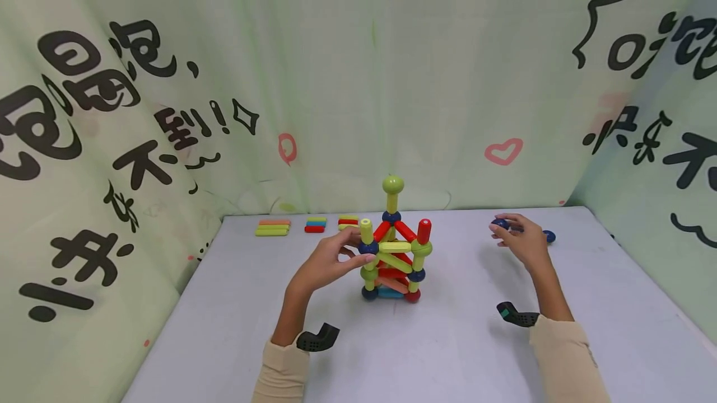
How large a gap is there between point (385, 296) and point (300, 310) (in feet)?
0.710

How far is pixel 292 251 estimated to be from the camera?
2.349 feet

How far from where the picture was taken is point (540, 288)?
447 millimetres

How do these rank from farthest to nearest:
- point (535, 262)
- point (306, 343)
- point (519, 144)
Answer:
1. point (519, 144)
2. point (535, 262)
3. point (306, 343)

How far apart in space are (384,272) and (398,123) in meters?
0.360

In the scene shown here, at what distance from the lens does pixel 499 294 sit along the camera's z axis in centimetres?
55.2

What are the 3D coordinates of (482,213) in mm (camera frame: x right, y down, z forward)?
(373, 40, 764)

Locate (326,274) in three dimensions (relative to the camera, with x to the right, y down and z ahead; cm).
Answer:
(-3.4, 12.2, 41.0)

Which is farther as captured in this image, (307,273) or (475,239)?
(475,239)

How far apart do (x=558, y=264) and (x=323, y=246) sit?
0.555m

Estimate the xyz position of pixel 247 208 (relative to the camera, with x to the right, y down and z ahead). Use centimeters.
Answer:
(-29.3, 2.4, 78.8)

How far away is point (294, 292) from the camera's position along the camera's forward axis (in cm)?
40.3

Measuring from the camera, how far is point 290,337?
0.395m

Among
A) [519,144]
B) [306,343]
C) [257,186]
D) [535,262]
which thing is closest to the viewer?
[306,343]

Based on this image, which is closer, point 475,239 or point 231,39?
point 231,39

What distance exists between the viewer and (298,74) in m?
0.552

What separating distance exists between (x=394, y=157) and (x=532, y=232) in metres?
0.332

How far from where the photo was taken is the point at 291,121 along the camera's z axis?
0.623 metres

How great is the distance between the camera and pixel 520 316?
443 mm

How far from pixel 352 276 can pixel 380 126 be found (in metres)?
0.388

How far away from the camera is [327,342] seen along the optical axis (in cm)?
40.1

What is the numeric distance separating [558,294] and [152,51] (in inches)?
33.82

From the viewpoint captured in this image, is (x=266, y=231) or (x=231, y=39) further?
(x=266, y=231)
